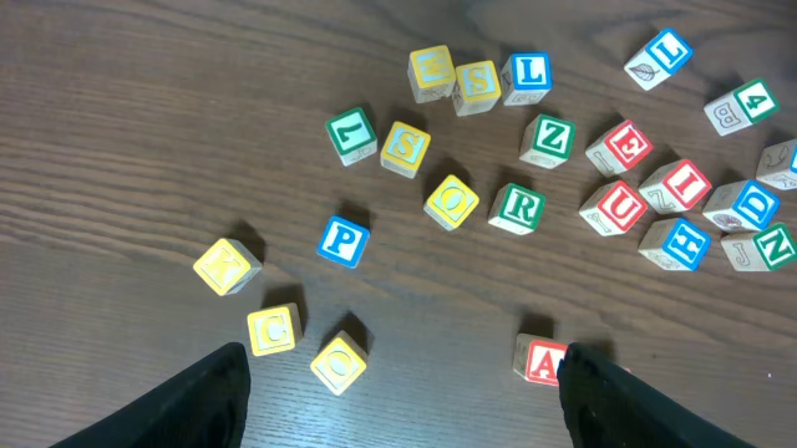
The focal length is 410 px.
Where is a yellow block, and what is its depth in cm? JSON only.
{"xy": [339, 365], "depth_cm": 28.4}
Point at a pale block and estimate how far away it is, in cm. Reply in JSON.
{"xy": [776, 173], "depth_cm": 32.6}
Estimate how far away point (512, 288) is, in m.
0.325
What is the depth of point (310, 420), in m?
0.307
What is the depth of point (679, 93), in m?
0.350
